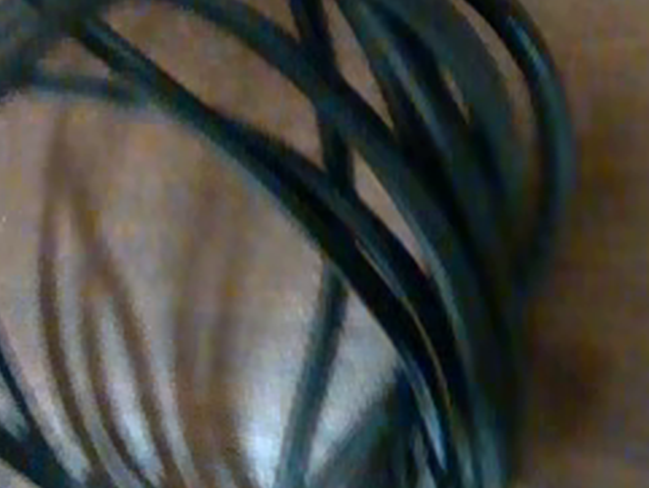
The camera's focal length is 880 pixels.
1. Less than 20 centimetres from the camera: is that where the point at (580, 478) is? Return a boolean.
True
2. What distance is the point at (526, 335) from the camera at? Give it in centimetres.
10.3 centimetres
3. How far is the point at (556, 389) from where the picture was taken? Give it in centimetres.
10.2 centimetres
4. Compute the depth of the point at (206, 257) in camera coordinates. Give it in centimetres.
13.4 centimetres
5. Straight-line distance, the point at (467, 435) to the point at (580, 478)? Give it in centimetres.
1.5 centimetres
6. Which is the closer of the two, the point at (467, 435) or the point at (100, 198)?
The point at (467, 435)
